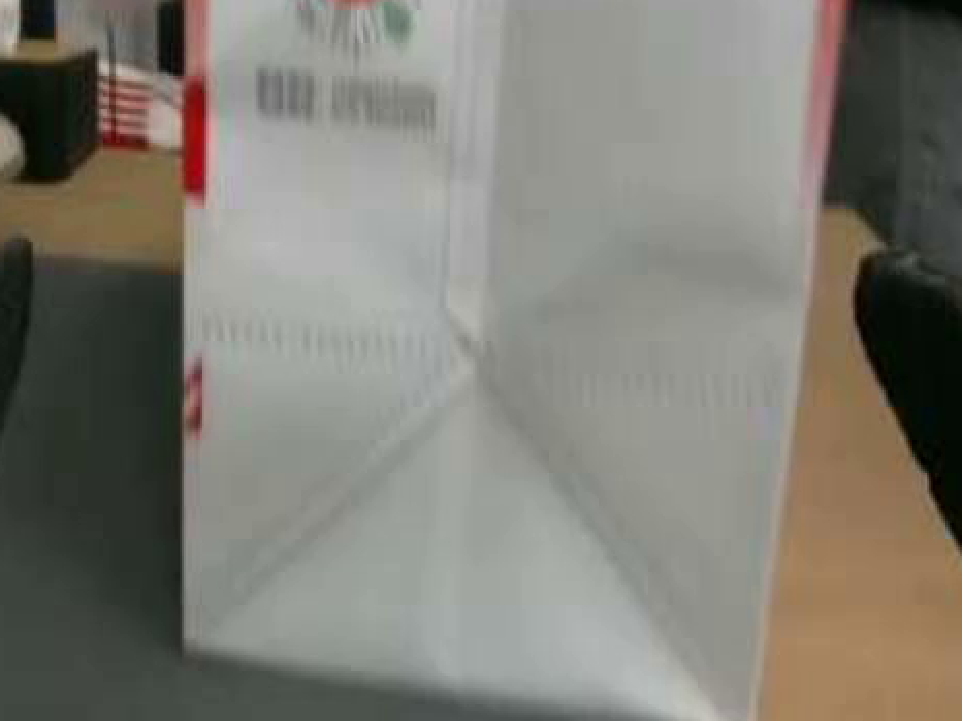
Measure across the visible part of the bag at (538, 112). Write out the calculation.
Actual size ≈ 18.3 cm
Edges: (187, 88), (826, 132)
Size in pixels = √((826 − 187)² + (132 − 88)²) = 641 px
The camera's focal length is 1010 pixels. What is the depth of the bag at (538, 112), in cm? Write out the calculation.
Distance = focal length × actual size / size in pixels = 1010 × 18.3 / 641 = 28.8 cm
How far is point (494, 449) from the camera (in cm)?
32.1
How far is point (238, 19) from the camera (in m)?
0.303
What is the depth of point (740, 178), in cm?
28.5
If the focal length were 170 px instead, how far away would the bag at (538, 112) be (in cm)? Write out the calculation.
Distance = focal length × actual size / size in pixels = 170 × 18.3 / 641 = 4.9 cm
